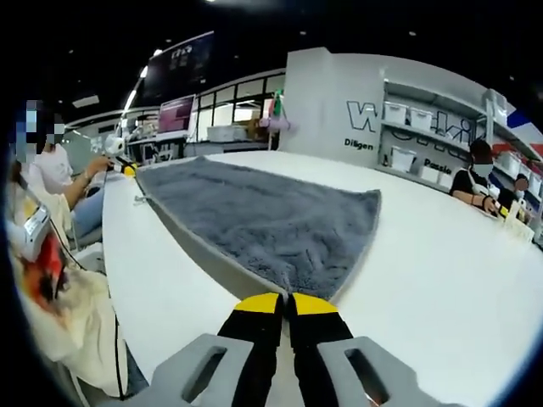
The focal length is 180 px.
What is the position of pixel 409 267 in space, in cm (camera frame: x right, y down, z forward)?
(14.9, 6.5, 16.5)

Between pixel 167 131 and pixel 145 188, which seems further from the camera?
pixel 167 131

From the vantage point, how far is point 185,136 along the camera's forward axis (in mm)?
842

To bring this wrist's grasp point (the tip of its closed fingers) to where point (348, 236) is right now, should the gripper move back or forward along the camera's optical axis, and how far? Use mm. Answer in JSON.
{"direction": "forward", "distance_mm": 71}

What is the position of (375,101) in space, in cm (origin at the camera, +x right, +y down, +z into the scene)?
(139.9, -166.6, 205.7)

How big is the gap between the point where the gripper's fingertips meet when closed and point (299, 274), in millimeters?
12

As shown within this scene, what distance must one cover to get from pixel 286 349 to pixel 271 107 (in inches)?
116.85

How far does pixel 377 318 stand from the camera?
10.8 centimetres

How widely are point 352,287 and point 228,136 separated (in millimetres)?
2695

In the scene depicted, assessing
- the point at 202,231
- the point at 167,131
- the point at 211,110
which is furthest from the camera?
the point at 211,110

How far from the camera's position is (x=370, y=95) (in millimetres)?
2063

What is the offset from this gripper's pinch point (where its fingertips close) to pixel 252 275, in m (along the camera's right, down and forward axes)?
(-0.034, -0.007, 0.002)

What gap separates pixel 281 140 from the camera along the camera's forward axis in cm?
294.9

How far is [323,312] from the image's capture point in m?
0.083

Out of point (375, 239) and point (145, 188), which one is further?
point (145, 188)

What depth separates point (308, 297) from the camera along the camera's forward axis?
99mm

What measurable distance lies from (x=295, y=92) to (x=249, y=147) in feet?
4.127

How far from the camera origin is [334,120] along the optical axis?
2.504 meters

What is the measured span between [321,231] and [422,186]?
0.921 meters

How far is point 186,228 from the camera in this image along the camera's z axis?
189 mm

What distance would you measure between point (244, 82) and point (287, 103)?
2.263 m

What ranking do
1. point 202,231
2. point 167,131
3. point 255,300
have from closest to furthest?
point 255,300, point 202,231, point 167,131

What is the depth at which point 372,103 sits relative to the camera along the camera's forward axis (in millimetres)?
2098

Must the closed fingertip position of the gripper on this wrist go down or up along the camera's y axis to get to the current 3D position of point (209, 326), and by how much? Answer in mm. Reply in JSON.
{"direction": "down", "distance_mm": 23}

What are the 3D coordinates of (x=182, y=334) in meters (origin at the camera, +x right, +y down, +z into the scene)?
(-0.066, 0.081, 0.085)

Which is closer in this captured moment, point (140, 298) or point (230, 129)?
point (140, 298)

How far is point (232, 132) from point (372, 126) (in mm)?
2094
